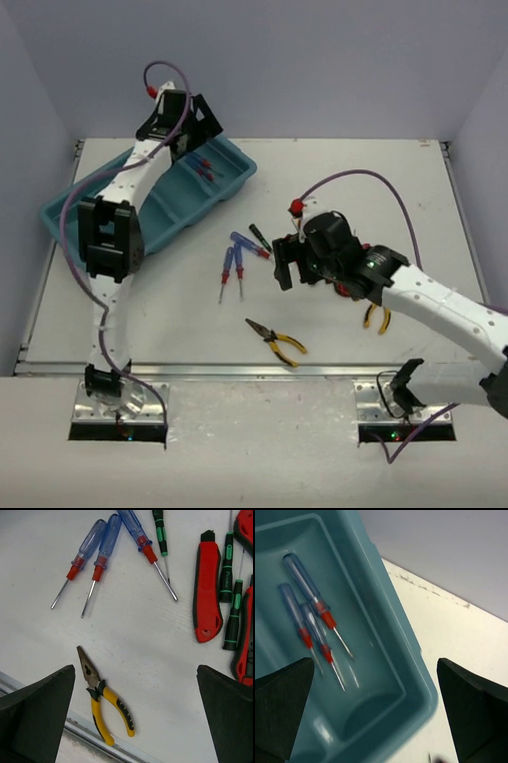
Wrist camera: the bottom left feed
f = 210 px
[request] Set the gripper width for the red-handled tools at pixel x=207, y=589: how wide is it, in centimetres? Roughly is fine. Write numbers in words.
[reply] Three centimetres.
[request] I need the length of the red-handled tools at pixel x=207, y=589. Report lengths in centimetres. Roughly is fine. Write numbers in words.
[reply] Fifteen centimetres.
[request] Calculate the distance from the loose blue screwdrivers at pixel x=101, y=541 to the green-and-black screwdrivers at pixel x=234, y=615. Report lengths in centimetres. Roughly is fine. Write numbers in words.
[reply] Twenty-two centimetres.
